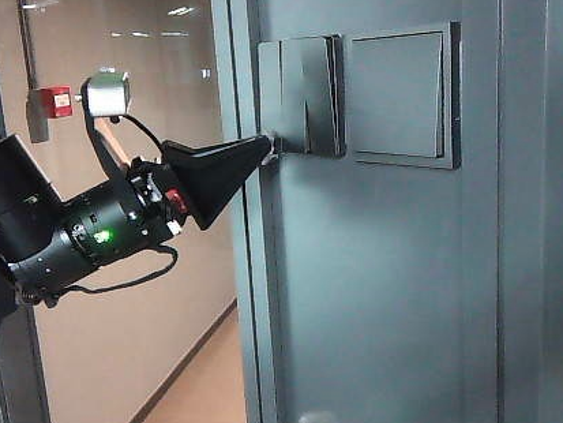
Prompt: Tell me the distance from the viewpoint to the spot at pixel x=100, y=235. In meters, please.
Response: 0.464 meters.

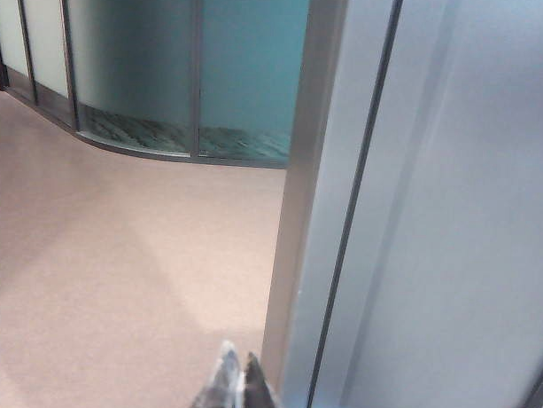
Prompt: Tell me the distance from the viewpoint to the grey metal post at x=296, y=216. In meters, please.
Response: 0.278 meters.

